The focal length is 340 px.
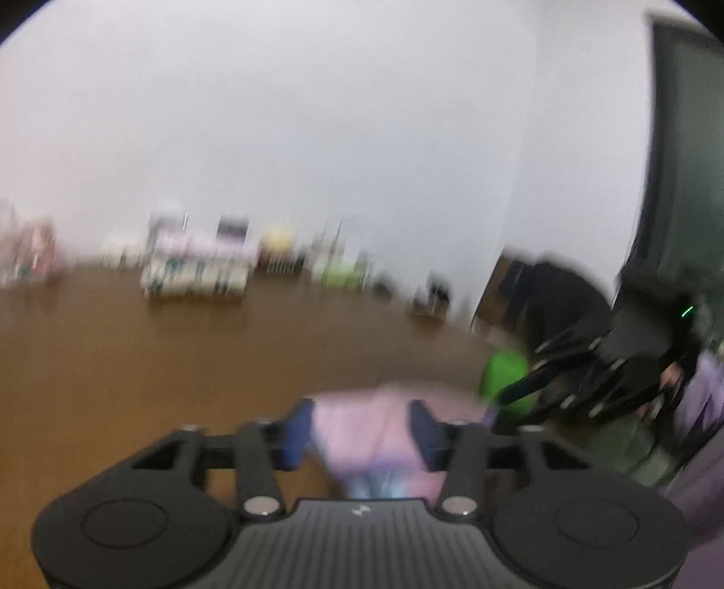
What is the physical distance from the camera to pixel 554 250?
115.8 centimetres

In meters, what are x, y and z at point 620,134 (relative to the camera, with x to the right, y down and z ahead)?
(0.975, -0.713, 0.826)

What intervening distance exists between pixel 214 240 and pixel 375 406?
14.70 inches

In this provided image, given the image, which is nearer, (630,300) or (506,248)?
(630,300)

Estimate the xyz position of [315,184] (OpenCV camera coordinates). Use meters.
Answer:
(-0.127, -0.370, 0.832)

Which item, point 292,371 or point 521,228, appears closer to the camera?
point 292,371

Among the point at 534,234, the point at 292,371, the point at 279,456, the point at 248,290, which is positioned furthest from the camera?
the point at 534,234

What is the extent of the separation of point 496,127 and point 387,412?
128.2cm

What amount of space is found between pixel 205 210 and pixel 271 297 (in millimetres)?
356

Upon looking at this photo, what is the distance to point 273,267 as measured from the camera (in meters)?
0.712

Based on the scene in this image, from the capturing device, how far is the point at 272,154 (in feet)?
2.397

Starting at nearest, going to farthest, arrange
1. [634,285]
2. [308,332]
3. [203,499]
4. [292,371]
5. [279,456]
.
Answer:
[203,499]
[279,456]
[634,285]
[292,371]
[308,332]

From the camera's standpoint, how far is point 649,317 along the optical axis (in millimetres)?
209

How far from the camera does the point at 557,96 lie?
3.265 feet

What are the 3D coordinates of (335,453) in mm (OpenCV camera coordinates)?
(-21, 98, 237)

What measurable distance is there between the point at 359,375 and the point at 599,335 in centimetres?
25.4

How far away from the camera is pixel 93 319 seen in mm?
322

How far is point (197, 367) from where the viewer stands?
1.002 feet

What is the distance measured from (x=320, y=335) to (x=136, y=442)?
28.1 cm

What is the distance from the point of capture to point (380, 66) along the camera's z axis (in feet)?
2.486

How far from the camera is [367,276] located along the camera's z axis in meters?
0.814

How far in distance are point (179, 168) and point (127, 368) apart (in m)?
0.562
